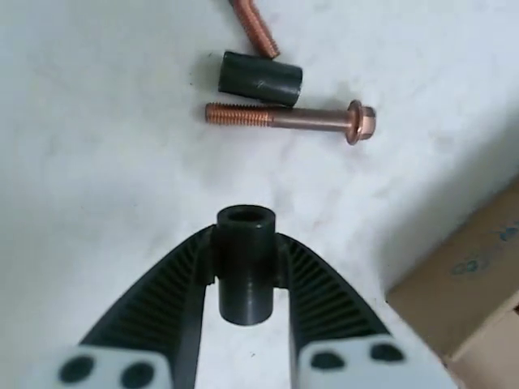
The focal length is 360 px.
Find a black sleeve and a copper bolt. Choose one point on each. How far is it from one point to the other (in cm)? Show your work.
Black sleeve: at (246, 276), depth ~ 11.9 cm
Copper bolt: at (288, 118), depth ~ 15.7 cm
Gap in the image plane ~ 6.2 cm
Depth gap = 15.7 - 11.9 = 3.8 cm
Distance = sqrt(gap in the image plane**2 + depth gap**2) = sqrt(6.2**2 + 3.8**2) = 7.3 cm
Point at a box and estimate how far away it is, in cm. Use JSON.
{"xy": [469, 301], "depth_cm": 14.9}
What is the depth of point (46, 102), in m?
0.158
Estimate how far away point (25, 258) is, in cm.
16.3
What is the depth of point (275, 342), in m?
0.180
